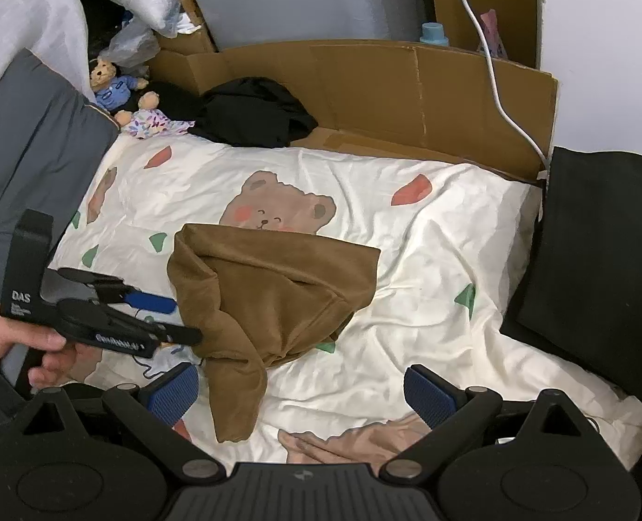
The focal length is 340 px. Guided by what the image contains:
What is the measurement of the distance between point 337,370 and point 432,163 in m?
0.387

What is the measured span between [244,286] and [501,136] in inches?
18.41

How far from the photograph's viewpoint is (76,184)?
73.5 cm

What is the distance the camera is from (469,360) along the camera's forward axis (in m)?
0.373

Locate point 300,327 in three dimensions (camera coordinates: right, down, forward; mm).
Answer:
(-24, 77, 394)

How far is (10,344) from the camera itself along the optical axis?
7.62 inches

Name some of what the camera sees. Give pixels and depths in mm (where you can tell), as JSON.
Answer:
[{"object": "teddy bear", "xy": [115, 86], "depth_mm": 815}, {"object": "brown garment", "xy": [270, 288], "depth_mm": 416}, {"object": "black garment", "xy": [251, 110], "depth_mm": 717}, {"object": "cardboard wall", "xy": [401, 87], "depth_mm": 556}, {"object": "white cable", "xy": [494, 87]}, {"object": "grey pillow", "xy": [15, 157]}]

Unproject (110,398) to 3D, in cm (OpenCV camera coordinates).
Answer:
(-5.5, 3.5, 7.3)

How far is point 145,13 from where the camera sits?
62.5 cm

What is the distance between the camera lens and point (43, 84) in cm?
59.8

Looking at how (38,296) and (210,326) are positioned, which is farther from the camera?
(210,326)

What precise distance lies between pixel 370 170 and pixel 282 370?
0.377 metres

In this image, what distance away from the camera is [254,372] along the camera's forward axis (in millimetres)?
355

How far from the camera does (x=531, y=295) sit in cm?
34.1

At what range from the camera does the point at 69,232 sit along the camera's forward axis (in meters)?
0.765

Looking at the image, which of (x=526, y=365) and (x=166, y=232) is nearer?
(x=526, y=365)

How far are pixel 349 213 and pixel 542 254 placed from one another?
31.1 cm

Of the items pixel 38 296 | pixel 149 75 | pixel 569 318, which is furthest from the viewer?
pixel 149 75
